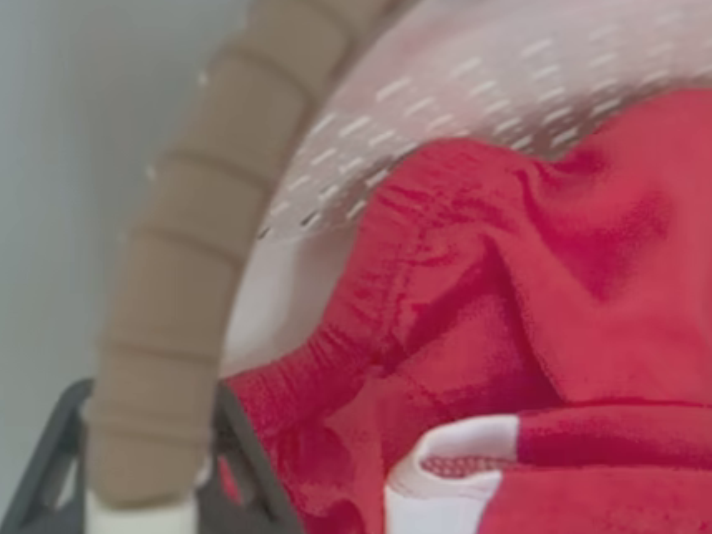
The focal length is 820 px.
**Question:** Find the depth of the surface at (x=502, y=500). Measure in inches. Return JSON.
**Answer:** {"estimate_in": 5}

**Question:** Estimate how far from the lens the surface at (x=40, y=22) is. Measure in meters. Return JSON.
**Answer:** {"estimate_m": 0.18}

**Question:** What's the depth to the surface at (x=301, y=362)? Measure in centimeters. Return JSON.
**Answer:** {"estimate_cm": 15}

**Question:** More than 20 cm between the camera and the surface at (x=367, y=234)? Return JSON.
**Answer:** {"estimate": false}

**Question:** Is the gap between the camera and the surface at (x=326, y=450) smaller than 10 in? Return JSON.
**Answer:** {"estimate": true}

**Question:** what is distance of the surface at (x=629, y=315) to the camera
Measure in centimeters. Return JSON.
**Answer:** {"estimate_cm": 15}

